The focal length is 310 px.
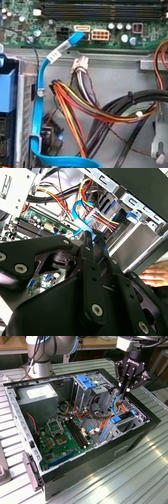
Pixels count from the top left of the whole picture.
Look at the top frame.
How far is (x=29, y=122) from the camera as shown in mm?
273

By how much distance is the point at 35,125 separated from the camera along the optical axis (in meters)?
0.291

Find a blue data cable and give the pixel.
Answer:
(40, 105)

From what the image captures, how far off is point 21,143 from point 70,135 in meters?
0.148

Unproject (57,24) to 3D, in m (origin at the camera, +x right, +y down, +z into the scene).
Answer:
(-0.030, -0.068, 0.353)

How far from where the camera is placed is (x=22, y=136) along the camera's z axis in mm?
231

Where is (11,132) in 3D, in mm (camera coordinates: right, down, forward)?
(-54, 36, 230)

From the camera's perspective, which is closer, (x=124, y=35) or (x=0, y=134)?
(x=0, y=134)

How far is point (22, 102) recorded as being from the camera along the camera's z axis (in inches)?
8.92

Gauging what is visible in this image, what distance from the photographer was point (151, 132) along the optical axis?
1.232 ft

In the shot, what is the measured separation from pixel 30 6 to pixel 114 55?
0.112 m

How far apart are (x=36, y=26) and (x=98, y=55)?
0.257 ft

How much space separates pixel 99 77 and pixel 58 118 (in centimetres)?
6.7

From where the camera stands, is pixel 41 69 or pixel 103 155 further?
pixel 103 155

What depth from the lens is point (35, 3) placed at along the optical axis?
0.333 meters

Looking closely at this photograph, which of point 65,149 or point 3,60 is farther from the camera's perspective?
point 65,149

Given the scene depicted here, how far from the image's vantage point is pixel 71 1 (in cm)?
34.7

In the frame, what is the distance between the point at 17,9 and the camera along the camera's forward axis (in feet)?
1.154
